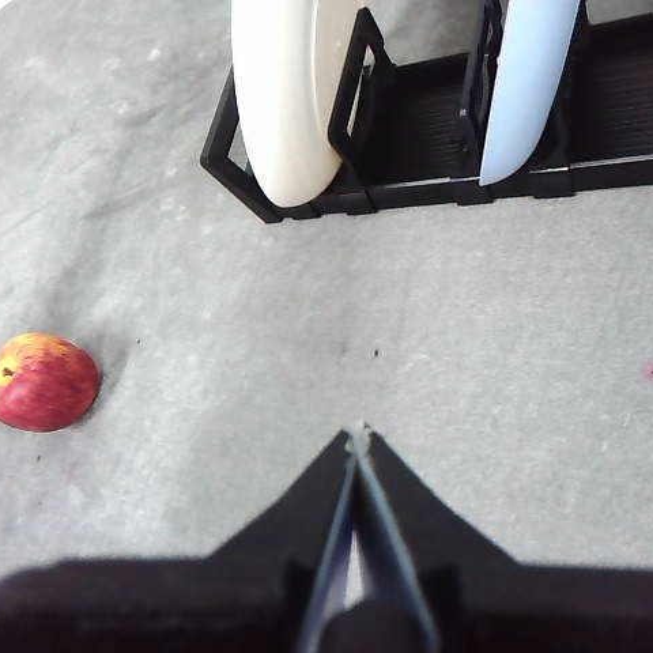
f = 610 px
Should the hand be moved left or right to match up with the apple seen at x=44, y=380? Left
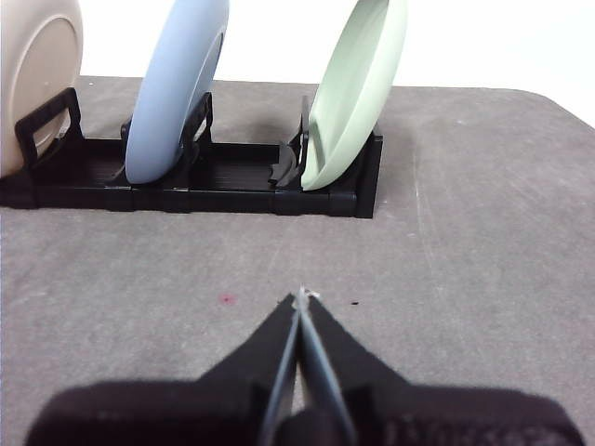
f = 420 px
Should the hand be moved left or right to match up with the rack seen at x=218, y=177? Left
